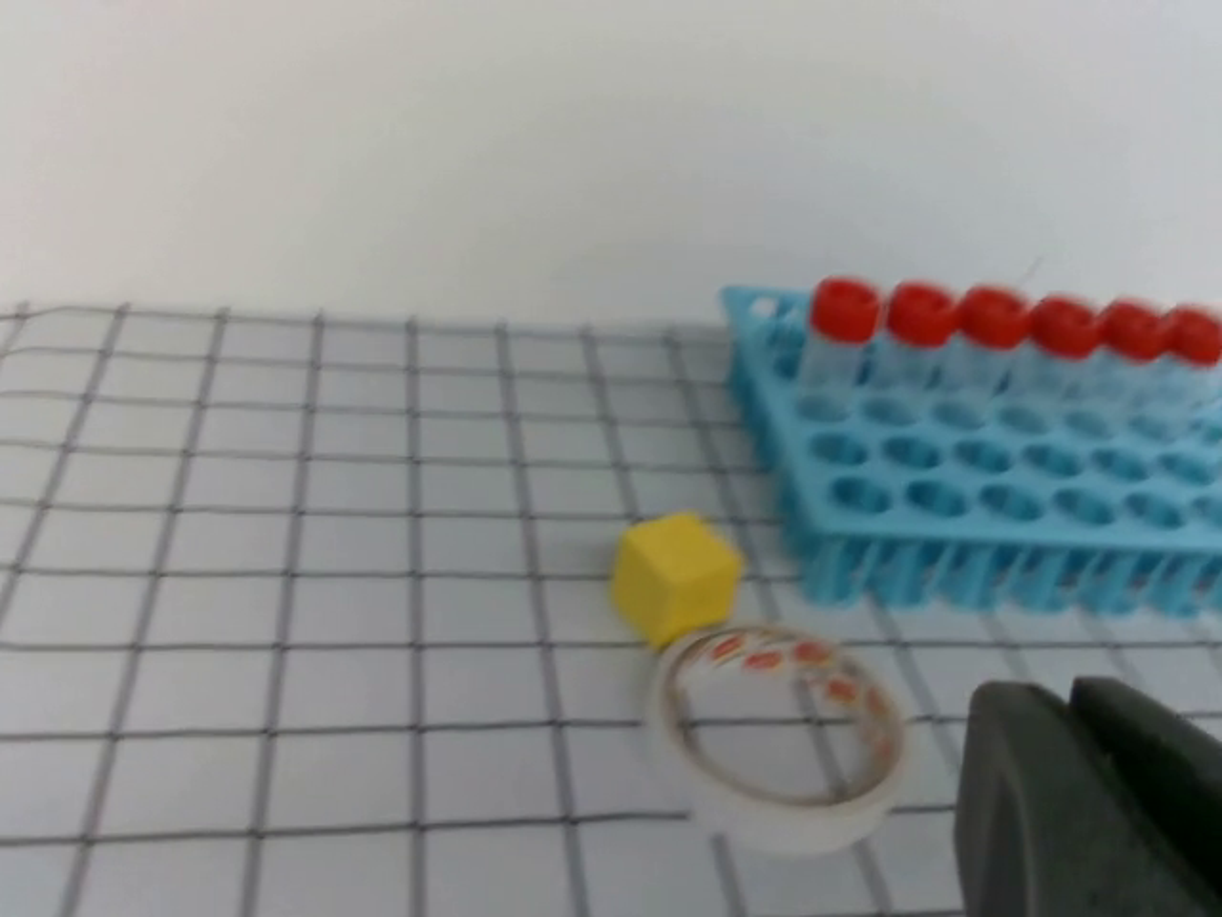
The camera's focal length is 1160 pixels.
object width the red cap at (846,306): 1.1 inches
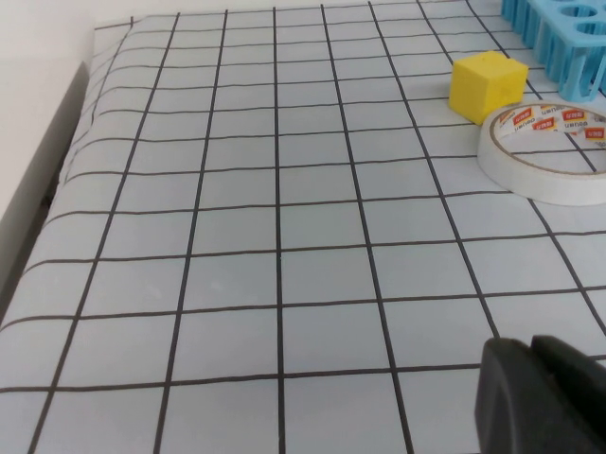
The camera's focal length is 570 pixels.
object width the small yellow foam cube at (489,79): 2.0 inches
